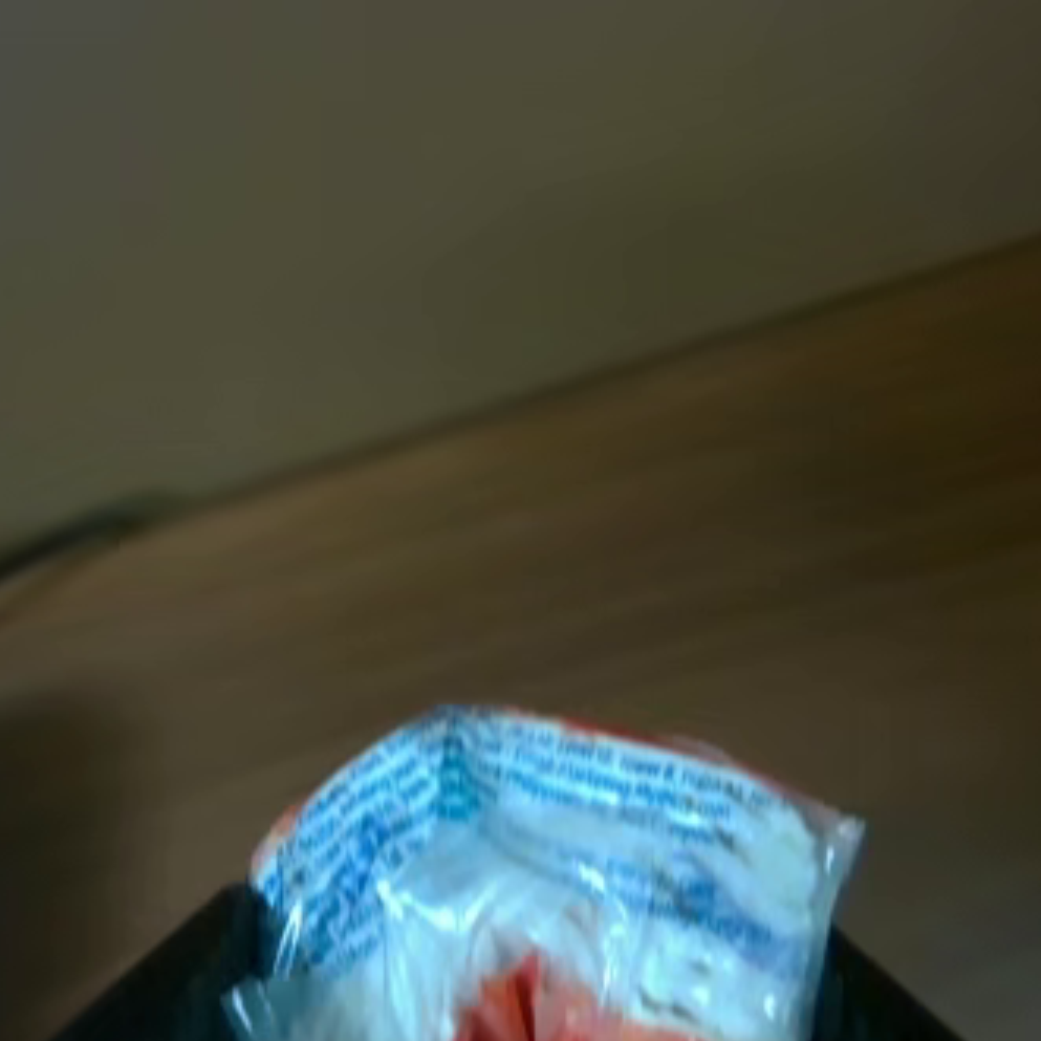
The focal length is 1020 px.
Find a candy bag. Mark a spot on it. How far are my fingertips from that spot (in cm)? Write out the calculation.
Where the fingertips would meet: pixel (510, 937), depth ≈ 9.5 cm
Candy bag: pixel (526, 923), depth ≈ 8.2 cm
Forward = object depth − fingertip depth = 8.2 − 9.5 = -1.3 cm
Right of the fingertips ≈ 0.1 cm
Down from the fingertips ≈ -0.6 cm
Straight-line distance = √(forward² + right² + down²) = √((-1.3)² + 0.1² + (-0.6)²) = 1.4 cm
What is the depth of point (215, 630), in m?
0.343
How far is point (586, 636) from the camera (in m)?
0.349
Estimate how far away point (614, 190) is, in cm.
33.0
